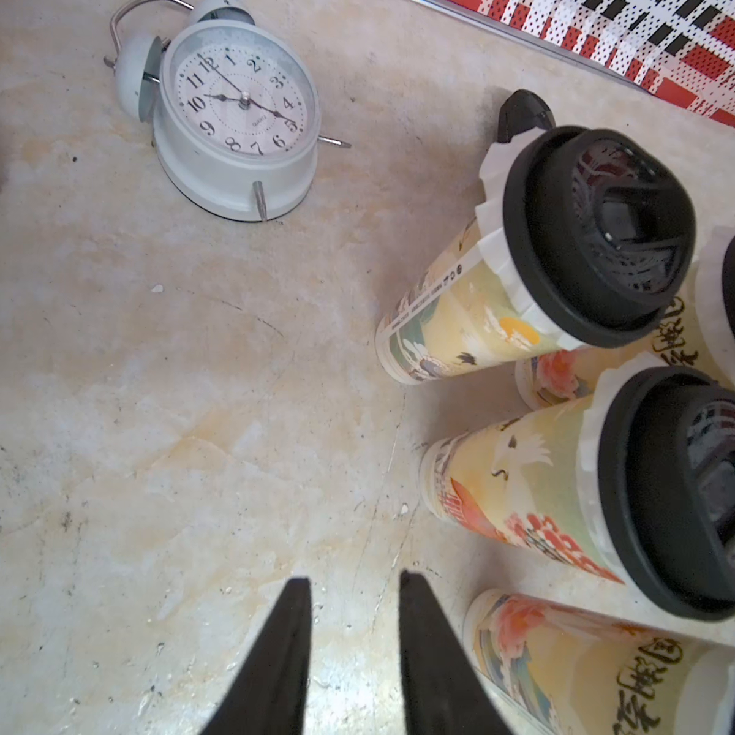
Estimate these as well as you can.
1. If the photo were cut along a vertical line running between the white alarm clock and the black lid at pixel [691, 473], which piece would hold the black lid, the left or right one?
right
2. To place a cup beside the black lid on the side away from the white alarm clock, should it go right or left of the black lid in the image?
right
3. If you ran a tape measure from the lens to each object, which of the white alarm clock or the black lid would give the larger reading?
the white alarm clock
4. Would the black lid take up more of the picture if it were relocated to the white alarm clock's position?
no
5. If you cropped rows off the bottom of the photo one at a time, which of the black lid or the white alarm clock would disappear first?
the black lid
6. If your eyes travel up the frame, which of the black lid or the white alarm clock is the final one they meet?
the white alarm clock
